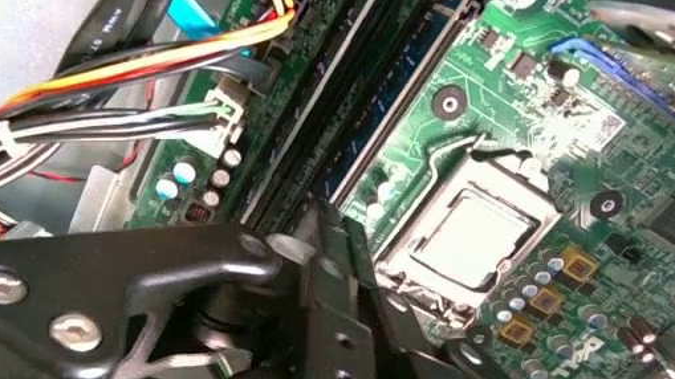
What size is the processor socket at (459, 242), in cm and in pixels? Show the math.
Real size ≈ 5.9 cm
Endpoints: (415, 289), (523, 175)
Apparent size = √((523 - 415)² + (289 - 175)²) = 157 px
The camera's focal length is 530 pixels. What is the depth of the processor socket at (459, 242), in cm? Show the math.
Distance from the camera = focal length × real size / apparent size = 530 × 5.9 / 157 = 19.9 cm
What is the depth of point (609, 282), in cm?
21.4
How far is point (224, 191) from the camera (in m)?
0.19
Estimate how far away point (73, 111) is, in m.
0.13
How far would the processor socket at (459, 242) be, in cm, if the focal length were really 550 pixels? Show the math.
Distance from the camera = focal length × real size / apparent size = 550 × 5.9 / 157 = 20.7 cm
